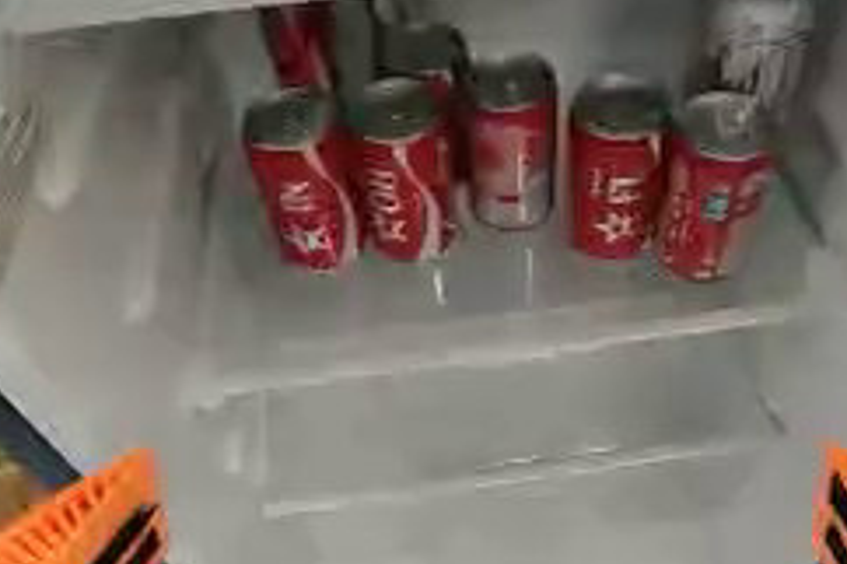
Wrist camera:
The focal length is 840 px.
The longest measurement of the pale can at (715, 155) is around 11 cm.
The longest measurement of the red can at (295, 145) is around 11 cm.
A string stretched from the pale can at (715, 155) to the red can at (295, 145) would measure 22 cm.
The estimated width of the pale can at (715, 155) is 5 cm.
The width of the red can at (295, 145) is 5 cm.
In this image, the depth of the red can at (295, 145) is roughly 45 cm.
